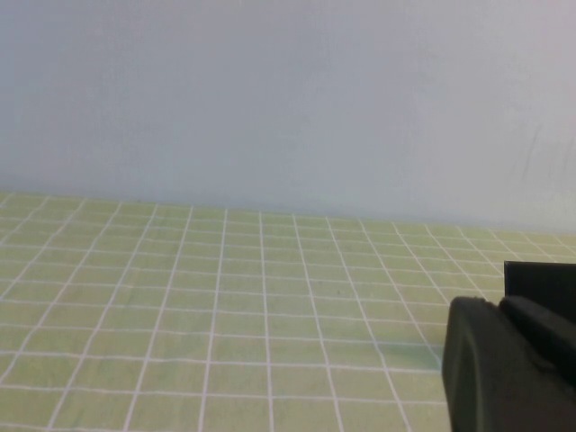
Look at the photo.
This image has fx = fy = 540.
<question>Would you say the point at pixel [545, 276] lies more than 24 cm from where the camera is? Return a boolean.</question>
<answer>True</answer>
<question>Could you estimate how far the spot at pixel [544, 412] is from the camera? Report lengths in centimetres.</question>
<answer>7.8</answer>
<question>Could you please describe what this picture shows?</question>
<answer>The picture shows a greenish surface marked with a grid of pale lines in front of a plain, pale bluish-grey background, with dark objects at the lower right edge.</answer>
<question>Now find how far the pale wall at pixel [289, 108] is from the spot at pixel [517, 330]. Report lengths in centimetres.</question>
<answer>64.1</answer>
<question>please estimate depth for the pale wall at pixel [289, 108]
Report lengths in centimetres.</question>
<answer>71.9</answer>
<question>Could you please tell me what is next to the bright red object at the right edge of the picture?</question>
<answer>The object at the right edge is actually black or dark grey, not bright red, and the gridded surface is next to it.</answer>
